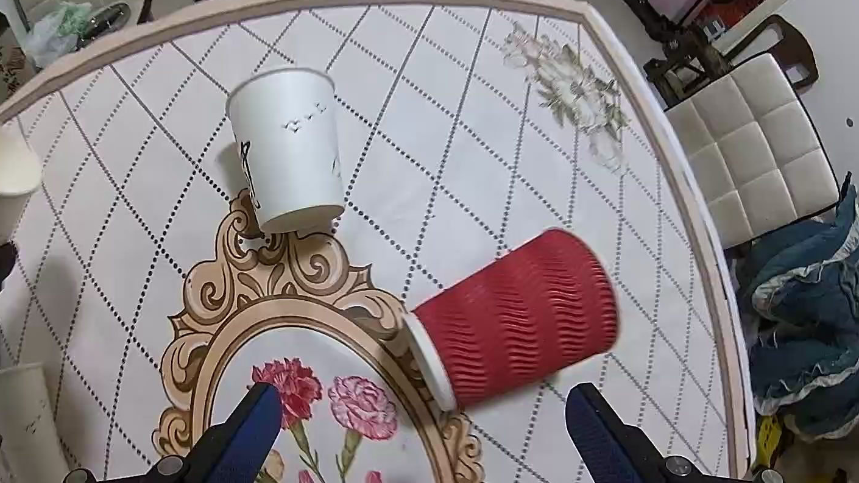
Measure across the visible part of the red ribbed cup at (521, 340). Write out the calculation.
Actual size ~ 7.4 cm
Opposite edges: (486, 265), (541, 382)
Size in the image = sqrt((541 - 486)**2 + (382 - 265)**2) = 129 px
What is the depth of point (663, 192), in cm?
34.1
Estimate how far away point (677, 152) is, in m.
0.36
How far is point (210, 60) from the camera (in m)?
0.24
